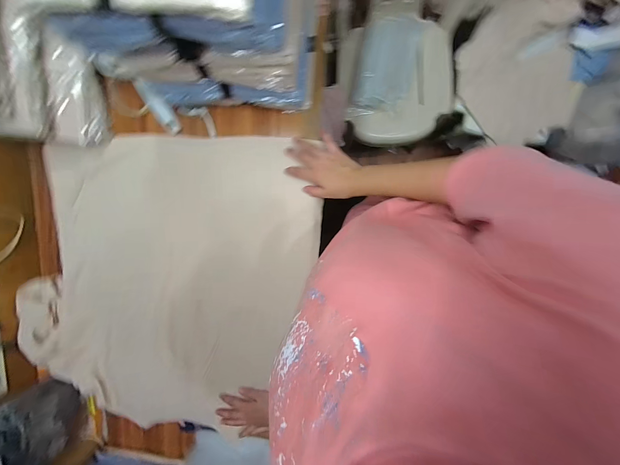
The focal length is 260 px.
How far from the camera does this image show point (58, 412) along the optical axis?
0.556 meters

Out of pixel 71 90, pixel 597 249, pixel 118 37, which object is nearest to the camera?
pixel 597 249

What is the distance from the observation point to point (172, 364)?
58.6 centimetres

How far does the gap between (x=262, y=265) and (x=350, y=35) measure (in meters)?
0.830

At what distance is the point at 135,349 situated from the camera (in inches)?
23.24

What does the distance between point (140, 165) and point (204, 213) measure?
15.8cm

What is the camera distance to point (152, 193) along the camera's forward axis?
1.796 feet

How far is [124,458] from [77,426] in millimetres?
136

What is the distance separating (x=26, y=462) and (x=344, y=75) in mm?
1251

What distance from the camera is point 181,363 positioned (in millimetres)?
582

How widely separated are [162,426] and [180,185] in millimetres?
578

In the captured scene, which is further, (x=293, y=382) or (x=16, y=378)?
(x=16, y=378)

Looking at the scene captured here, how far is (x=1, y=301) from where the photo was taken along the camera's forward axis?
543mm

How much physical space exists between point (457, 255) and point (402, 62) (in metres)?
0.931

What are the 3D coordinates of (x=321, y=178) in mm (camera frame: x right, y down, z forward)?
(20, -98, 474)

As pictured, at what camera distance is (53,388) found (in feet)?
1.868

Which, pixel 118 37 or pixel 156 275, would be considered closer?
pixel 118 37

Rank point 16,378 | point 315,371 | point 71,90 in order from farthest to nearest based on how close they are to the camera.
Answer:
point 16,378 > point 71,90 > point 315,371

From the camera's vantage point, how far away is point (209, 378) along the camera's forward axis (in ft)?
1.945

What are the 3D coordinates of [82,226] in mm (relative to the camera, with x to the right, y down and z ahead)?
(-497, -14, 568)

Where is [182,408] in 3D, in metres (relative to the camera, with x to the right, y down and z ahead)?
(-0.300, 0.415, 0.614)

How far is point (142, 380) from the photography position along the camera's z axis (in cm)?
59.9

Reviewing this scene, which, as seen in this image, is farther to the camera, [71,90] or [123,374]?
[123,374]
